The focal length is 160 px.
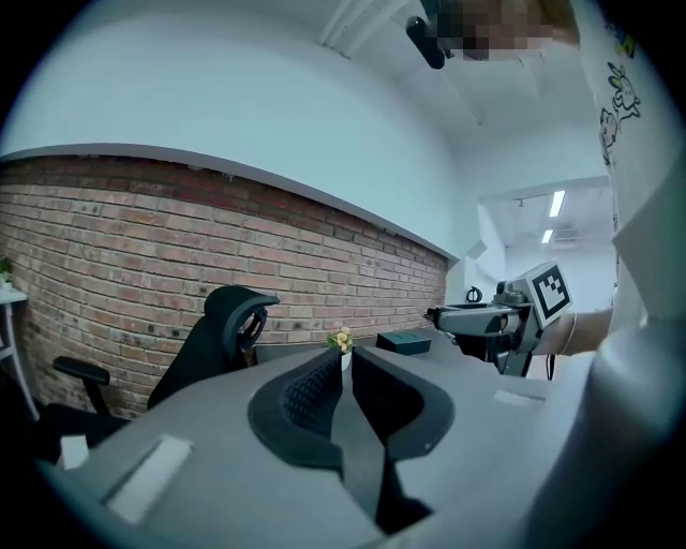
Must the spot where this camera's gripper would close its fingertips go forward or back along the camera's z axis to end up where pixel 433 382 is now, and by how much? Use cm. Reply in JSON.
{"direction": "back", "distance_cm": 5.1}

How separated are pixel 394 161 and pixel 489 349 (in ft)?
3.44

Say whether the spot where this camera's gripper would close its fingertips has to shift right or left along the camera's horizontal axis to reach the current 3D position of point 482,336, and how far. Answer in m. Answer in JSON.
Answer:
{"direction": "right", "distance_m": 0.151}

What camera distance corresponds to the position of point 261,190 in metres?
0.59

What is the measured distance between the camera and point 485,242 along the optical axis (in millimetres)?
1424

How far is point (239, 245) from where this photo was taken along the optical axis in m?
0.55

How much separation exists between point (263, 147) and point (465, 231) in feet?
6.07

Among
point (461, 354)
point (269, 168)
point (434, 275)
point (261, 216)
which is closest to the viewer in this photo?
point (269, 168)

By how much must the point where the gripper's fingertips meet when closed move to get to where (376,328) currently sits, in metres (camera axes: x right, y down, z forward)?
(0.187, 0.292, 0.847)

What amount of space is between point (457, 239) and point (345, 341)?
4.996 ft

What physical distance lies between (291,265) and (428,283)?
3.804ft

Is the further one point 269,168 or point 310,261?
point 310,261

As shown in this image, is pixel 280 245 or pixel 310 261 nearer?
pixel 280 245

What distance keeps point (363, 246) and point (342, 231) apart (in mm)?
157

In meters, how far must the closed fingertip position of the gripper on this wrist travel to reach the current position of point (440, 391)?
0.07

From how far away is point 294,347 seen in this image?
25.09 inches

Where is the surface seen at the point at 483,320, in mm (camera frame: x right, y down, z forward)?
(157, 54, 146)

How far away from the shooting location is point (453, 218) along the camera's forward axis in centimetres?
136.0

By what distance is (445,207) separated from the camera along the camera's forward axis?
1244 millimetres

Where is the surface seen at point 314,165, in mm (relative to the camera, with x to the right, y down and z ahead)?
(-123, -430, 576)

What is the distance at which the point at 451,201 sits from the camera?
52.98 inches

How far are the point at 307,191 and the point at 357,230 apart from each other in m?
0.36

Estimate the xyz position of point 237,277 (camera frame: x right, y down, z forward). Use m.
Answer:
(-0.411, 0.017, 0.552)

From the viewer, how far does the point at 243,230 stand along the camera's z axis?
1.838 feet

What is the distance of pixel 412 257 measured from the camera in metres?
1.17

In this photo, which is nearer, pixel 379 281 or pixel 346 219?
pixel 346 219

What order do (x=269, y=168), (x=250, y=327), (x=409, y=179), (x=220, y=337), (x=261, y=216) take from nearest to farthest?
(x=220, y=337), (x=250, y=327), (x=269, y=168), (x=261, y=216), (x=409, y=179)
